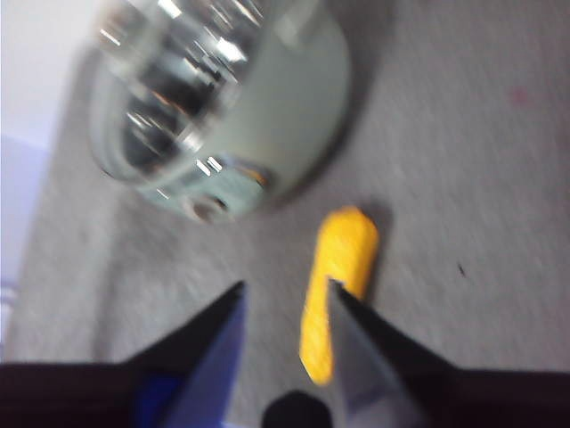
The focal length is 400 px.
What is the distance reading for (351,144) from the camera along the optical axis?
0.374 meters

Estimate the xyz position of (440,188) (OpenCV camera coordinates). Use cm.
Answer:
(11.4, -1.8, 30.8)

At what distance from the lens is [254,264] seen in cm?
41.6

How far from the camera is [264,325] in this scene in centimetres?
38.7

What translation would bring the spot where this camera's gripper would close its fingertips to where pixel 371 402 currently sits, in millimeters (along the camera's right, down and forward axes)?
(17, 13, -33)

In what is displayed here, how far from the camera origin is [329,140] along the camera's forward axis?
0.360 m

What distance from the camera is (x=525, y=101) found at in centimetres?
28.4

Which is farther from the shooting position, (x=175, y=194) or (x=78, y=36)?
(x=78, y=36)

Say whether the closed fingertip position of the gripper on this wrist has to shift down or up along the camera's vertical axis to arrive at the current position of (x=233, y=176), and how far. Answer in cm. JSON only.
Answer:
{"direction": "up", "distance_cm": 5.9}

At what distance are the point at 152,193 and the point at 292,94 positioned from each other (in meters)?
0.148

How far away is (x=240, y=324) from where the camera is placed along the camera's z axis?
0.376ft

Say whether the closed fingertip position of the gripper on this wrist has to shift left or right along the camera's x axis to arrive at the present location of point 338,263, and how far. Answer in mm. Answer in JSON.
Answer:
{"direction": "right", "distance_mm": 34}

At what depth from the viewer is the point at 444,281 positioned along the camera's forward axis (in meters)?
0.289

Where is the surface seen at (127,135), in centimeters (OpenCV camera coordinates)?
(-17.2, -8.1, 42.3)

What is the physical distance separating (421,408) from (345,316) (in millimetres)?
41

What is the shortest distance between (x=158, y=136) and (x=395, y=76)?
259mm

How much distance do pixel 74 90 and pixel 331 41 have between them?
805 millimetres

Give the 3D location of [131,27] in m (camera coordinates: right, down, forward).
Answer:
(-0.156, -0.180, 0.392)

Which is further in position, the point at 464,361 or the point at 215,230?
the point at 215,230

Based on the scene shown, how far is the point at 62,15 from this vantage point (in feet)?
2.695

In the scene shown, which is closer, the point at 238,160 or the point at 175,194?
the point at 238,160

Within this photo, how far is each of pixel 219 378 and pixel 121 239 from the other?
0.561 meters

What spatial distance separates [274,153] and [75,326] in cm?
49.1

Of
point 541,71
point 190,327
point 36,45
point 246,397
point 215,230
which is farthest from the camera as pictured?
point 36,45

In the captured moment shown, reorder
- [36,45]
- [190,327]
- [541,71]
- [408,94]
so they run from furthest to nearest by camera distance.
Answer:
[36,45] → [408,94] → [541,71] → [190,327]

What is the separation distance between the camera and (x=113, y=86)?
1.410 feet

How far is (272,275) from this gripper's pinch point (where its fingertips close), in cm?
27.6
